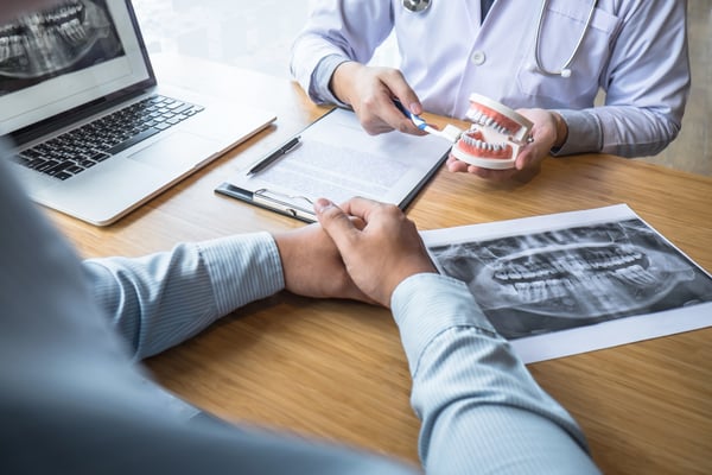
Between the shirt cuff @ column 434, row 311 and the clipboard @ column 338, row 168, which is nearer the lens? Answer: Should be the shirt cuff.
How far away does the dental teeth model @ column 491, row 134 sit from the point where this was shot? Answer: About 83.1 centimetres from the camera.
Can you tell how far the laptop keyboard @ column 105, row 135 is from the camera? Answer: Looks like 86.2 centimetres.
